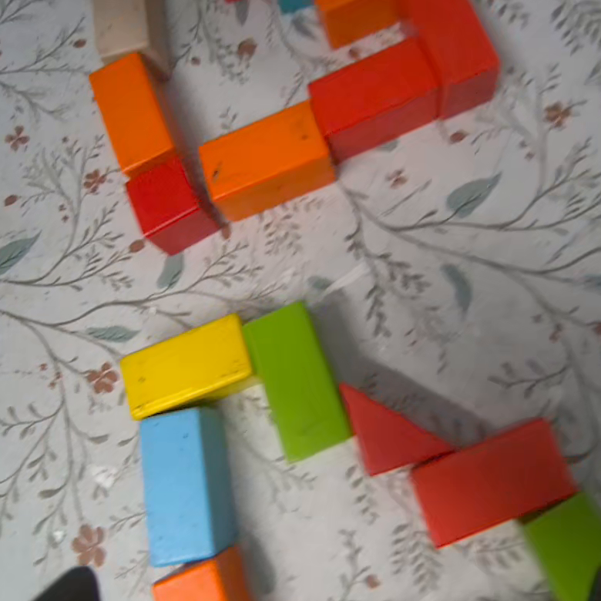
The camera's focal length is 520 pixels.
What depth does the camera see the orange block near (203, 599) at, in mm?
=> 212
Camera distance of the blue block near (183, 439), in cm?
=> 22.6
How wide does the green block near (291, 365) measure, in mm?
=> 29
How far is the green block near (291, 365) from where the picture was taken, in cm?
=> 22.7
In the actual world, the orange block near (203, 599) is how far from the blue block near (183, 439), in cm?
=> 6.1
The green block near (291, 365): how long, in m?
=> 0.060
